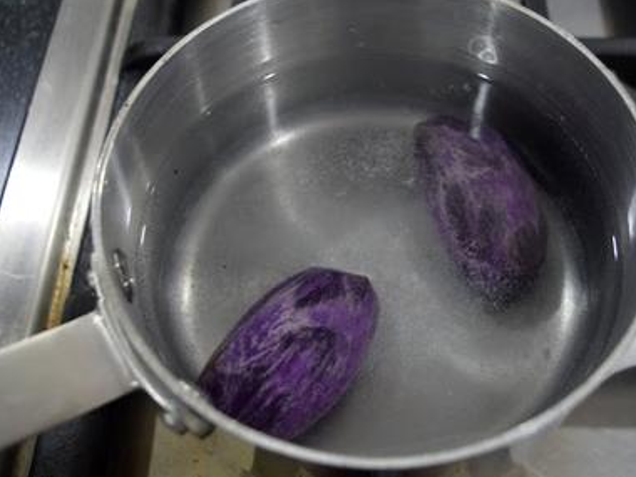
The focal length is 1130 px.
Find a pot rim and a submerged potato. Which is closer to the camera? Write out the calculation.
Pot rim: at (206, 412), depth ≈ 31.8 cm
Submerged potato: at (481, 206), depth ≈ 42.5 cm
Depths: 31.8 < 42.5
Closer to the camera: pot rim
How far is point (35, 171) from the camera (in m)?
0.43
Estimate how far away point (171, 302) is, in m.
0.42
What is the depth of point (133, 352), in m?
0.33
